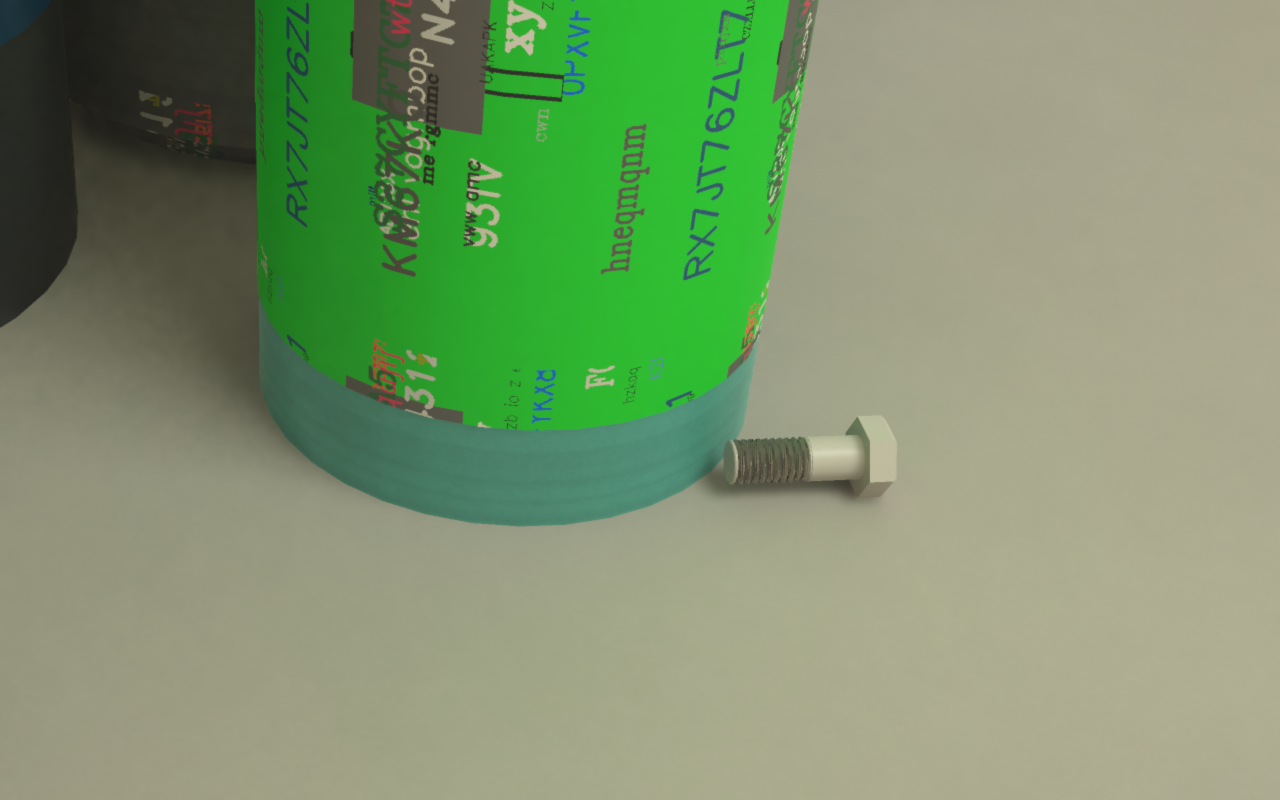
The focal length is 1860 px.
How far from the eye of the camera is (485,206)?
20.7cm

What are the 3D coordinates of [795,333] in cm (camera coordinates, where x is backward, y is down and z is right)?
(-27.7, -1.0, 2.3)

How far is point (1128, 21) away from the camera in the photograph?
390 millimetres

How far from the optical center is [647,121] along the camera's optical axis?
0.204 m

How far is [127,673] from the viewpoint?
205 millimetres

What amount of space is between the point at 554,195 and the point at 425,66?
20 millimetres

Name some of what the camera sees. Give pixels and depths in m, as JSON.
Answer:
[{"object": "bolt", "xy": [819, 458], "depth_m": 0.241}]

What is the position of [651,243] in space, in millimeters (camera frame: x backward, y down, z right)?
(-214, -18, 1)

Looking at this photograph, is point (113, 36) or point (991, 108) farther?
point (991, 108)

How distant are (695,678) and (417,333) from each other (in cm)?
5.1

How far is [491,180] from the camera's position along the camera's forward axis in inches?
8.06

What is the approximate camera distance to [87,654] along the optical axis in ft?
0.678

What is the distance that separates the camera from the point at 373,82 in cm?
20.3

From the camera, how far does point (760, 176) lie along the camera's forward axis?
0.726 feet

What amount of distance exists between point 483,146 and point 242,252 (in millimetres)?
87

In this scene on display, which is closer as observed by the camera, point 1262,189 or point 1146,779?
point 1146,779

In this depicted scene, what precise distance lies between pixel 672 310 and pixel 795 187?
0.323ft

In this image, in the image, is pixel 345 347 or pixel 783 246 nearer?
pixel 345 347
